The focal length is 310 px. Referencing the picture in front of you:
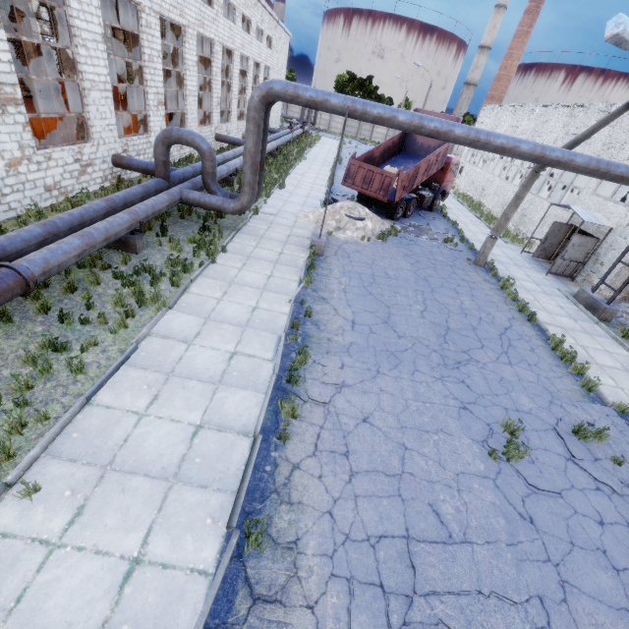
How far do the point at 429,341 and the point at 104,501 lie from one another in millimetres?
8216

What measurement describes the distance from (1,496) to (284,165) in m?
24.9

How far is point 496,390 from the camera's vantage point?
807 cm

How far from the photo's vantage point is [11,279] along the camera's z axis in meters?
6.02

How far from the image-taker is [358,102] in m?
9.93

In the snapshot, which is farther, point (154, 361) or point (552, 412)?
point (552, 412)

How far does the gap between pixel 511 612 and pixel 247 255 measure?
10.8 metres

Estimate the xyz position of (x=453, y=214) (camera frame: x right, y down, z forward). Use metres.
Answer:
(10.60, -7.60, 23.97)

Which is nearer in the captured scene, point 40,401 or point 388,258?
point 40,401

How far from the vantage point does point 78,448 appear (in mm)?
4906

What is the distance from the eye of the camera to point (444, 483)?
5676 millimetres

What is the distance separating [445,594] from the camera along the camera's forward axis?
14.2 feet

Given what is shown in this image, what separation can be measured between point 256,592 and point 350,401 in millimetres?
3638

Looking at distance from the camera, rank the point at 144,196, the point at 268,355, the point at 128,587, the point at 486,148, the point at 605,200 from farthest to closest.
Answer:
the point at 605,200
the point at 144,196
the point at 486,148
the point at 268,355
the point at 128,587

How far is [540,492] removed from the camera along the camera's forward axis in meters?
5.90

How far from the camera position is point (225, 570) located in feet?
13.3

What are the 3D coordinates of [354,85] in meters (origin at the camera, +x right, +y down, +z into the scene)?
(7.45, -42.94, 58.84)

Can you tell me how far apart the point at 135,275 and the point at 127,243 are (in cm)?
151

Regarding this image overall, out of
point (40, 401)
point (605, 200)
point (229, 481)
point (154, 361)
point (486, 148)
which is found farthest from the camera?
point (605, 200)

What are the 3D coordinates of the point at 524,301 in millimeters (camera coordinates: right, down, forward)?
(8137, -514, 12195)

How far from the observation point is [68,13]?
1082 centimetres

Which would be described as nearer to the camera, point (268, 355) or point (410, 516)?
point (410, 516)

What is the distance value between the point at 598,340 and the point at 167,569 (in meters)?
14.6
